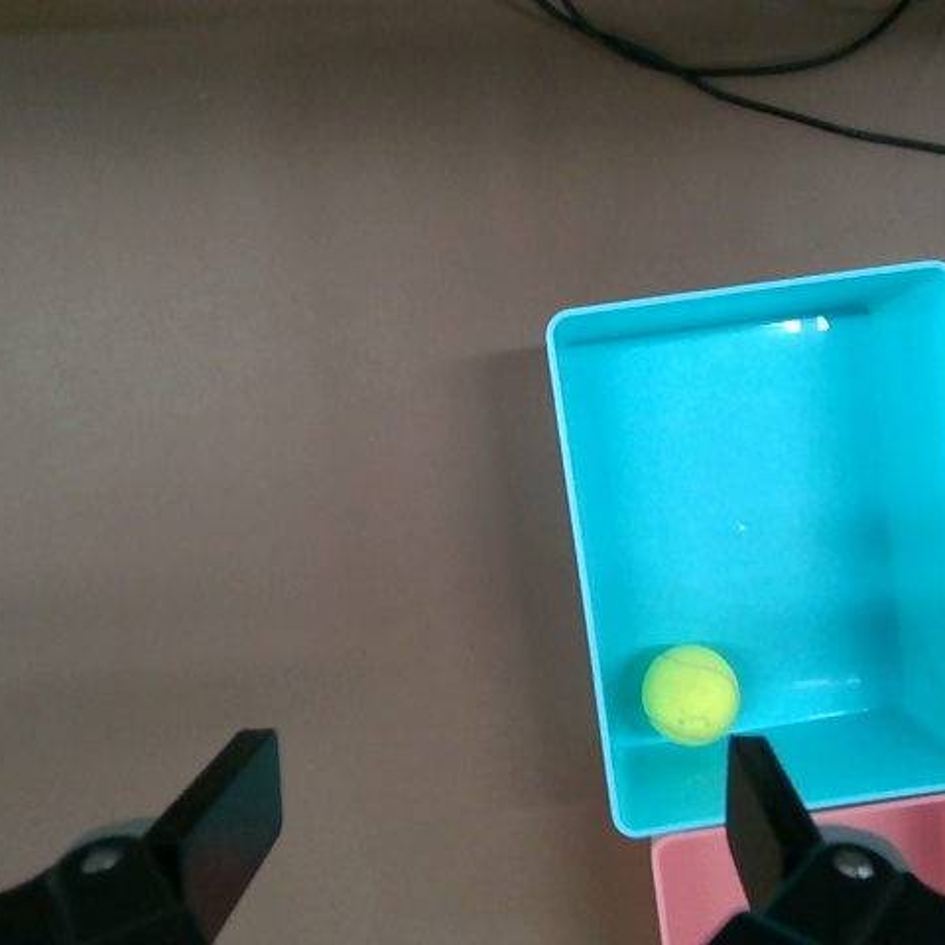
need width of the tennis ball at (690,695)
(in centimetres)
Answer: Roughly 6.6 centimetres
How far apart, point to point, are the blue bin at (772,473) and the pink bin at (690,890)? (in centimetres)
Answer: Roughly 31.6 centimetres
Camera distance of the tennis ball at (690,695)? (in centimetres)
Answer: Roughly 49.6 centimetres
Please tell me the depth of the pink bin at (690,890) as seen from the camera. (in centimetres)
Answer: Roughly 56.4 centimetres
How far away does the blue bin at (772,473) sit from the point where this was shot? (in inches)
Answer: Roughly 21.5 inches
